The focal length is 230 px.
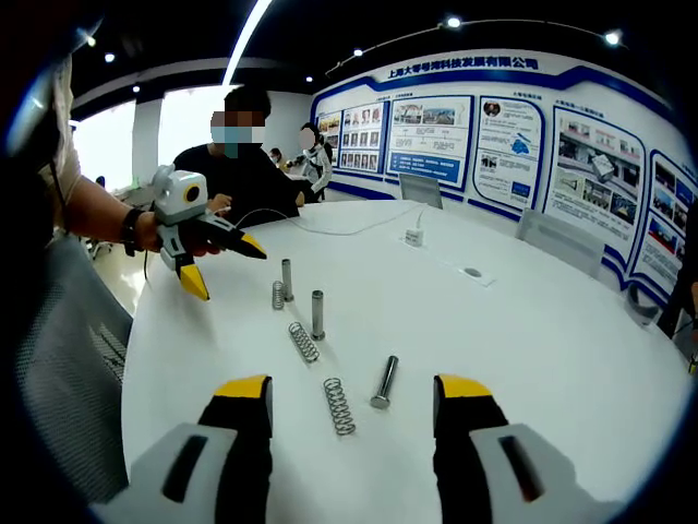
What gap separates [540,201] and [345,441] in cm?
214.9

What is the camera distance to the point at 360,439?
144mm

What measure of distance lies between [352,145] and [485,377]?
3710 mm

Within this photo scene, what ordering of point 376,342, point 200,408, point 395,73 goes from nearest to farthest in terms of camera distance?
1. point 200,408
2. point 376,342
3. point 395,73

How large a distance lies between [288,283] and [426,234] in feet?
1.600

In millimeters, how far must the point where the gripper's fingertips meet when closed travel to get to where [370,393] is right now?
81

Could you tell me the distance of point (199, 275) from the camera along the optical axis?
0.217m

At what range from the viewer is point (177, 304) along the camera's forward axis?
0.260m

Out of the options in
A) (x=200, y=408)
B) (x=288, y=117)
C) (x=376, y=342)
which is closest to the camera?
(x=200, y=408)

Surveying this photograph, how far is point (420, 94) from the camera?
2023 millimetres

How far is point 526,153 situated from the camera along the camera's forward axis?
1368 mm

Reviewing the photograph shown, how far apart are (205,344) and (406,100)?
9.993 feet

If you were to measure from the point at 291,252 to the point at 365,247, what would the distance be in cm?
16.3

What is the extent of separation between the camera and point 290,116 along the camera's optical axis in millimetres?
3807

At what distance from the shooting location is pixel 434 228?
724 mm

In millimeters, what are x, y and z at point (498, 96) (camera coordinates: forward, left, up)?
(1342, -1343, 1592)

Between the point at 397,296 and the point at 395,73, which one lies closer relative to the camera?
the point at 397,296

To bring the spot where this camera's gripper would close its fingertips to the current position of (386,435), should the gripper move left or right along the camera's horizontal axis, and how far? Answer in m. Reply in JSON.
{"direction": "right", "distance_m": 0.023}

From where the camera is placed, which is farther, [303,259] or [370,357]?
[303,259]

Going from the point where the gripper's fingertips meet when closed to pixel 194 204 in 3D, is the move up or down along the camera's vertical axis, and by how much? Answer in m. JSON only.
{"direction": "up", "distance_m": 0.148}

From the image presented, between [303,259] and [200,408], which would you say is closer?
[200,408]

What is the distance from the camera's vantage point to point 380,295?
1.113 ft

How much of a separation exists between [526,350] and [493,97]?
7.649 ft

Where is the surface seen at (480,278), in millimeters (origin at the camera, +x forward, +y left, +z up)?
(416, -257, -20)

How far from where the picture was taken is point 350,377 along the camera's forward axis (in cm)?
20.3

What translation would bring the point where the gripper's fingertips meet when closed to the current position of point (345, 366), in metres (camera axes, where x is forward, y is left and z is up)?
(0.089, 0.012, -0.035)

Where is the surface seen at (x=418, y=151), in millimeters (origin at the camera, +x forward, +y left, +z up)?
(2341, -750, 1365)
